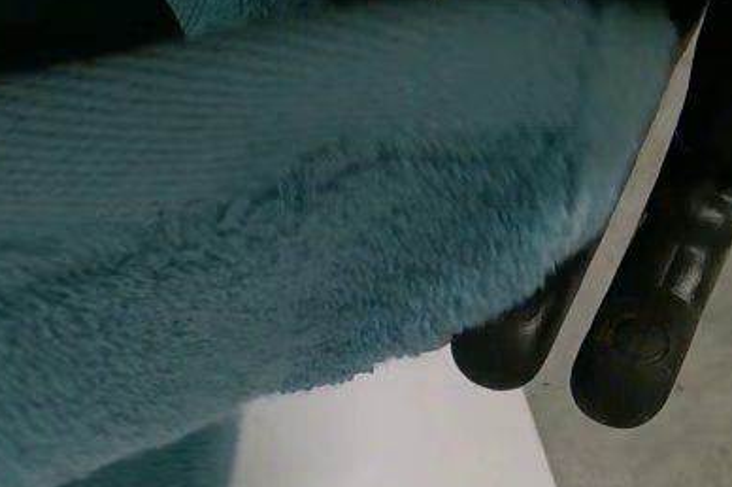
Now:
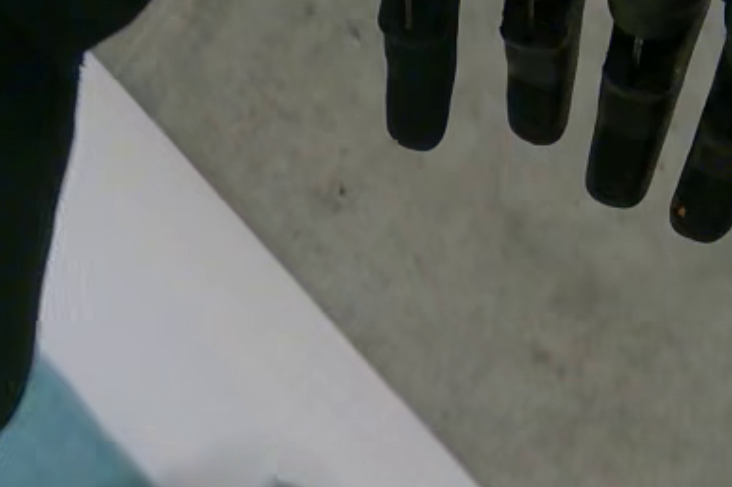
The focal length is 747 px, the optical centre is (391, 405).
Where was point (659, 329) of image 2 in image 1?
out of view
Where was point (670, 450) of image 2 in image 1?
out of view
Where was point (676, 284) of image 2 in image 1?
out of view
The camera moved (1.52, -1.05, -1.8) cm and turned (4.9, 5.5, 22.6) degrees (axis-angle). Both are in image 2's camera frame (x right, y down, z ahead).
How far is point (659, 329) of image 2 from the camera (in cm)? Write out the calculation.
Match in image 1: out of view, so can't triangulate
Estimated depth ≈ 54.0 cm
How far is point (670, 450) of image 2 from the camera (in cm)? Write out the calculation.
Match in image 1: out of view, so can't triangulate
Estimated depth ≈ 55.7 cm
